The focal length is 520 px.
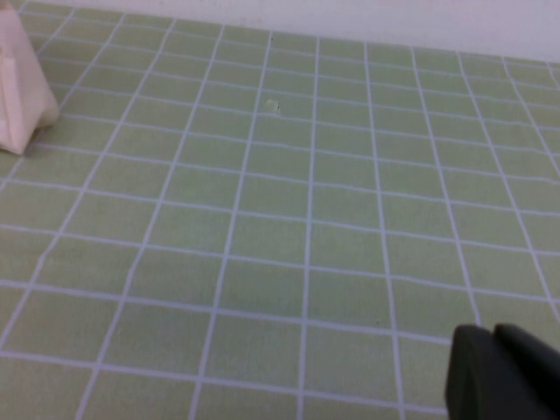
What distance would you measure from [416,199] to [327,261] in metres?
0.10

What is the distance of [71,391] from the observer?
0.24 meters

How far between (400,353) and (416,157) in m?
0.19

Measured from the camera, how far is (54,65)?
428mm

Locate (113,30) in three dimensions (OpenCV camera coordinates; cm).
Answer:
(-14.6, -17.0, 48.5)

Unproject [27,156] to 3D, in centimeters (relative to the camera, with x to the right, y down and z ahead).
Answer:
(-16.0, -3.9, 34.6)

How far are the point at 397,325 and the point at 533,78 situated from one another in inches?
15.31

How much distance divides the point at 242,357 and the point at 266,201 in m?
0.12

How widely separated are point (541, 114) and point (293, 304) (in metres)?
0.35

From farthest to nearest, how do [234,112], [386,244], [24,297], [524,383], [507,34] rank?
[507,34], [234,112], [386,244], [24,297], [524,383]

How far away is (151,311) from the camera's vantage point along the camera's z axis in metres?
0.28

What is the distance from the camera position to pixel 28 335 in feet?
0.84

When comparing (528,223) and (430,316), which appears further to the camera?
(528,223)

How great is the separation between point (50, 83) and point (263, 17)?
0.797 ft

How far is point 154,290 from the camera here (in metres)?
0.29

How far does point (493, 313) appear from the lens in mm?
315

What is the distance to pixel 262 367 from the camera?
26.4 centimetres

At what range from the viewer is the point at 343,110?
0.45 m

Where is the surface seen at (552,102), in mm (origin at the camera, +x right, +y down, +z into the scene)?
(276, -111, 523)

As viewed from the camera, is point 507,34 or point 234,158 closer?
point 234,158

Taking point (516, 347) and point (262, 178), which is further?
point (262, 178)

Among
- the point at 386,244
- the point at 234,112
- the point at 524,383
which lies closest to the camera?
the point at 524,383

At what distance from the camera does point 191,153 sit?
37.6 centimetres
